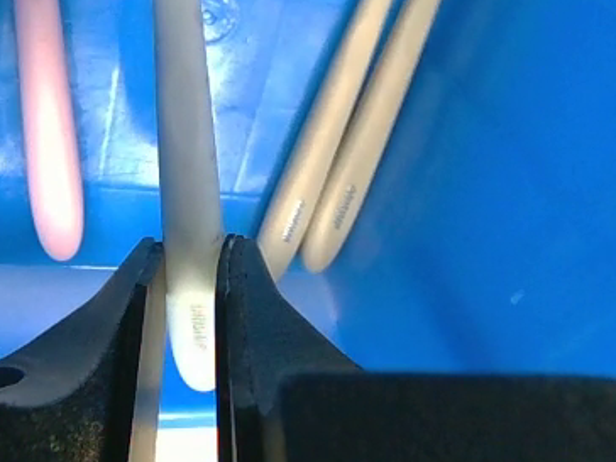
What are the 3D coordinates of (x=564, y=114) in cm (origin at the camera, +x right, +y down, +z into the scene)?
(5.3, -2.5, 14.3)

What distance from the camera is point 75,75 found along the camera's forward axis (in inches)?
6.53

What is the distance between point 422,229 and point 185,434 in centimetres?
9.5

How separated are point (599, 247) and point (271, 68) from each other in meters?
0.09

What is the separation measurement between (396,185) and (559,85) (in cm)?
6.6

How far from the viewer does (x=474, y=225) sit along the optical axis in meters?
0.17

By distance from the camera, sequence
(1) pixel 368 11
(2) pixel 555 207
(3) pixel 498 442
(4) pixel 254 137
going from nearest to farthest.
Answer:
1. (3) pixel 498 442
2. (2) pixel 555 207
3. (1) pixel 368 11
4. (4) pixel 254 137

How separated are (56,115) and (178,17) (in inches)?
2.67

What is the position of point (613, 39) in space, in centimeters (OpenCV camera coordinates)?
(5.8, -3.7, 13.2)

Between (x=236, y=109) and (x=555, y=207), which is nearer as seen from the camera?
(x=555, y=207)

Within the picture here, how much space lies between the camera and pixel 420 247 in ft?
0.63

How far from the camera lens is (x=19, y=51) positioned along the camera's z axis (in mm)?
154

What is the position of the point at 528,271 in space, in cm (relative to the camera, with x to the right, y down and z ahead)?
(4.8, 0.9, 15.4)

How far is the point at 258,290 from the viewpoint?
110mm

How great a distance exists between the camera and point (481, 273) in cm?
16.9

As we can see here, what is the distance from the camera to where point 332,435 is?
1.30 inches

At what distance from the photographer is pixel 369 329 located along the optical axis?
217 mm

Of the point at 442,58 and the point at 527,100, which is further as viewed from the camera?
the point at 442,58

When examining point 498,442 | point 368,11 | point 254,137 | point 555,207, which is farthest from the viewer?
point 254,137

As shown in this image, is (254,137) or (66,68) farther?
(254,137)

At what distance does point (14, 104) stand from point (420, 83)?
0.370ft

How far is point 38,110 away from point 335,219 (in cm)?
9.8

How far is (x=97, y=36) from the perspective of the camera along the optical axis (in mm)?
161
